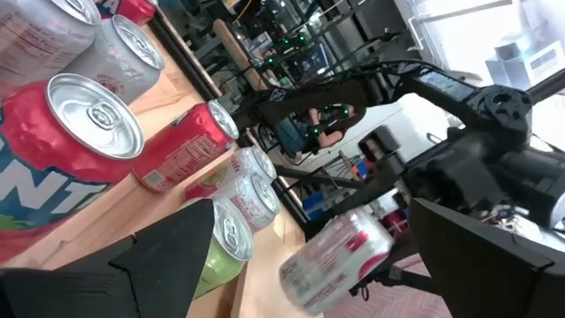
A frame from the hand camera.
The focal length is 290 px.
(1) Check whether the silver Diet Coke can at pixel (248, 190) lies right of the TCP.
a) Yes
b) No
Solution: b
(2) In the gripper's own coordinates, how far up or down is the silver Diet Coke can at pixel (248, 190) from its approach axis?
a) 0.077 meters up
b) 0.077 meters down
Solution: b
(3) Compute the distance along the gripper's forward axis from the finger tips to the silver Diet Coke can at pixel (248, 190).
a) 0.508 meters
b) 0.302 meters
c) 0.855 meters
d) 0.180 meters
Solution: d
